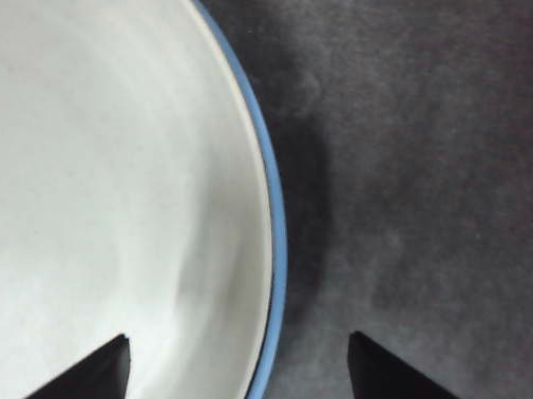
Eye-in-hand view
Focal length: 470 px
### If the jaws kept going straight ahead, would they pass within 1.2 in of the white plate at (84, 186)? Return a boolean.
false

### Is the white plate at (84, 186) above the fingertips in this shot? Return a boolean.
true

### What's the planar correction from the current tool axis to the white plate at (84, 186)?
left 1.9 in / up 1.3 in

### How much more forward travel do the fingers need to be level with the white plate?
1.7 in

